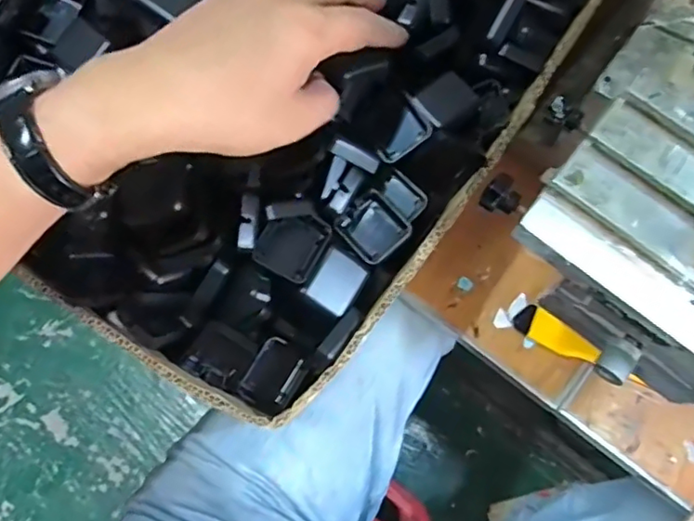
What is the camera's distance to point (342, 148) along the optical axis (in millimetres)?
385

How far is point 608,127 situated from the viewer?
309 mm

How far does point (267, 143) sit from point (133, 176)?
99mm

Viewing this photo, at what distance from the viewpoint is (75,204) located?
301mm

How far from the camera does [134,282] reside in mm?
380

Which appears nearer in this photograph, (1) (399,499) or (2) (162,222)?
(2) (162,222)

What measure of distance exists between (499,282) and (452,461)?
69.9 centimetres

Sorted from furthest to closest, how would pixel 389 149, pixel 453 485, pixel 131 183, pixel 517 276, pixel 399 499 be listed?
pixel 453 485, pixel 399 499, pixel 517 276, pixel 389 149, pixel 131 183

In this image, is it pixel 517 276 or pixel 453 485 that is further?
pixel 453 485

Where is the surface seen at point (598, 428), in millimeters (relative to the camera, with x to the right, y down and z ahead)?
(211, 141, 487)

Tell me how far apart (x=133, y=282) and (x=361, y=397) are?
0.239 meters

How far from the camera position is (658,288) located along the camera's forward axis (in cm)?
29.9

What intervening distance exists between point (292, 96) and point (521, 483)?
984 millimetres

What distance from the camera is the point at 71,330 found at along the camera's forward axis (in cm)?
118.1

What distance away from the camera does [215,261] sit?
1.238ft

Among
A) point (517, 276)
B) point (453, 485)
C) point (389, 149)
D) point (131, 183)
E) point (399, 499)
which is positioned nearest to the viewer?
point (131, 183)

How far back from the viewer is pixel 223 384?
0.393 meters

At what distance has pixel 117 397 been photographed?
1.140m

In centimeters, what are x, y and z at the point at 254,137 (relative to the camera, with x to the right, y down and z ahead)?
(-5.1, -6.7, 32.1)

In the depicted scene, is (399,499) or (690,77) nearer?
(690,77)

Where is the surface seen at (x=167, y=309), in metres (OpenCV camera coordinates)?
(-0.118, 0.032, 0.386)

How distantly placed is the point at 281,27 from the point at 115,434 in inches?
40.50

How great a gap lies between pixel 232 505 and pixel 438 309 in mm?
243
